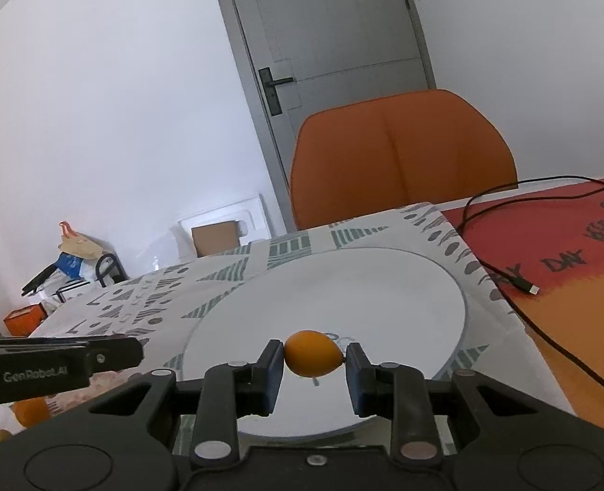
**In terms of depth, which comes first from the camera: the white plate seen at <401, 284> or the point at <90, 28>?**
The white plate seen at <401, 284> is closer.

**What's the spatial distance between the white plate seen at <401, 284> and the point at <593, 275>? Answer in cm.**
It comes to 18.9 cm.

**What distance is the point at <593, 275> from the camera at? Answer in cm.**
That's 23.9 cm.

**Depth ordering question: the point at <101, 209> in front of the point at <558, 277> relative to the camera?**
no

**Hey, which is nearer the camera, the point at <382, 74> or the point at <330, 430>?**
Closer: the point at <330, 430>

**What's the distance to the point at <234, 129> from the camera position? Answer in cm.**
The camera is 160.6 cm from the point at <234, 129>.

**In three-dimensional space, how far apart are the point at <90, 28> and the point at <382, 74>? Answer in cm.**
They're about 157.0 cm apart.

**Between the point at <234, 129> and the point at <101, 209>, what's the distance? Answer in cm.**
It comes to 88.9 cm.

